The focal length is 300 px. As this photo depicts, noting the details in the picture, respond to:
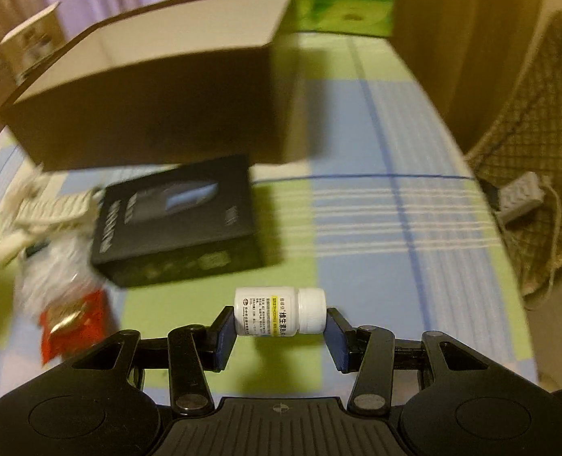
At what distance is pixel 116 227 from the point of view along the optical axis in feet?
0.649

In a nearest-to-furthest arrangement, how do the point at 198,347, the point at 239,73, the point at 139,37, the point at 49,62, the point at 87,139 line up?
the point at 198,347 < the point at 239,73 < the point at 87,139 < the point at 49,62 < the point at 139,37

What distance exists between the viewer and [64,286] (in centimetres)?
19.8

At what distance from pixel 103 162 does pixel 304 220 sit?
0.233 m

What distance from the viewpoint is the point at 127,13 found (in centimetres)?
33.8

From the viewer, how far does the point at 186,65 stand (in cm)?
19.0

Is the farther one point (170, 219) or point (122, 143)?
point (122, 143)

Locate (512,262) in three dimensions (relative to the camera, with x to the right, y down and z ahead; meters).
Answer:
(0.515, 0.070, 0.528)

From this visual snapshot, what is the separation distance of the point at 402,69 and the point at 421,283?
321 mm

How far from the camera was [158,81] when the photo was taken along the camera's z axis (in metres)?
0.202

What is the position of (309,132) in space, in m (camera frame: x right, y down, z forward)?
(0.028, -0.097, 0.297)

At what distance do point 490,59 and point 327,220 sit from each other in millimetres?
709

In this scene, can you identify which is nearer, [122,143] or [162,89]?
[162,89]

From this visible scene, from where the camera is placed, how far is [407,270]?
208 mm

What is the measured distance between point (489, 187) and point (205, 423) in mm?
714

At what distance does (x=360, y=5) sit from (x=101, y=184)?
46.4 cm

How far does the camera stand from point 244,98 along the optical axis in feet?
0.701

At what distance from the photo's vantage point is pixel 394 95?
0.328 metres

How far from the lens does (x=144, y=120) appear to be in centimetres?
23.8

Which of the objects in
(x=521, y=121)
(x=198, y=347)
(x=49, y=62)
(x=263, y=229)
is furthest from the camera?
(x=521, y=121)

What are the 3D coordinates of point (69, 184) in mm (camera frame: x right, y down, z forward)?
(-252, -55, 295)

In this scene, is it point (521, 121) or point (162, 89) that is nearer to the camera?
point (162, 89)

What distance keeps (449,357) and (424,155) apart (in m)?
0.242
